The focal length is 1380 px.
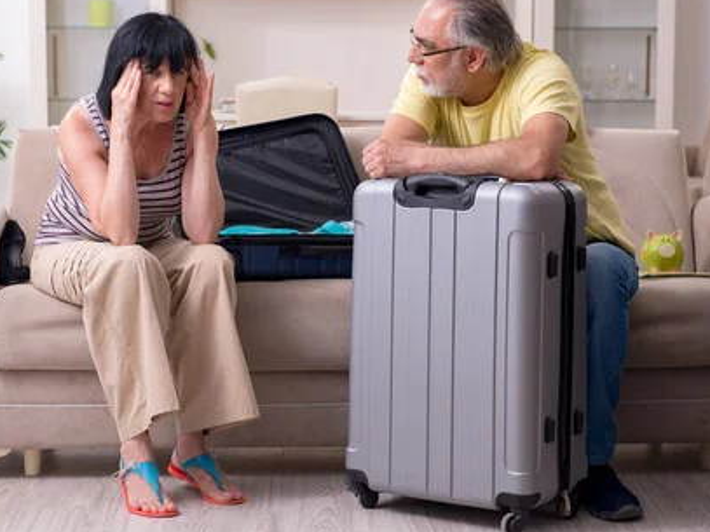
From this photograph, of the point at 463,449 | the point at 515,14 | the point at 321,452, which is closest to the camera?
the point at 463,449

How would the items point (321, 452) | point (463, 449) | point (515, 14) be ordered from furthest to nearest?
1. point (515, 14)
2. point (321, 452)
3. point (463, 449)

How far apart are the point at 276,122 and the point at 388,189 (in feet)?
2.47

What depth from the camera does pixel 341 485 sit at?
9.10 ft

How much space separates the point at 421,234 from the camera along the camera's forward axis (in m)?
2.46

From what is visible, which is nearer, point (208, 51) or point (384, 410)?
point (384, 410)

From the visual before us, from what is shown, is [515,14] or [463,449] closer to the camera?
[463,449]

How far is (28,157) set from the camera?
122 inches

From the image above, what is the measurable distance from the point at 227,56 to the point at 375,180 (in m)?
4.05

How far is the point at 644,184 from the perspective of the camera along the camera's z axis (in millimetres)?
3213

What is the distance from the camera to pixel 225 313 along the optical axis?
8.54 feet

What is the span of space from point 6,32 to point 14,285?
4205mm

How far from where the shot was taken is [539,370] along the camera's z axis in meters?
2.40

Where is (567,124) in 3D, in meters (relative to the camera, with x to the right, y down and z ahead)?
(0.41, -0.27, 2.64)

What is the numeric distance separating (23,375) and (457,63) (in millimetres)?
1054

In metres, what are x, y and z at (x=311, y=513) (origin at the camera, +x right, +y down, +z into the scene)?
(-0.08, 0.46, 2.57)

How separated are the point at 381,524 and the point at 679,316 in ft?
2.41

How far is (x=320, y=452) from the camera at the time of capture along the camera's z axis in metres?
3.07

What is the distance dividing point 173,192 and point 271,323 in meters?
0.33

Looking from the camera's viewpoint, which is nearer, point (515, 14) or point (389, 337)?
point (389, 337)

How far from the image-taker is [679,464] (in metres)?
2.96

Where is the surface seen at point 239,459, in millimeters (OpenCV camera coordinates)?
(-250, 420, 2987)

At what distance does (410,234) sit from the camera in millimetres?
2472
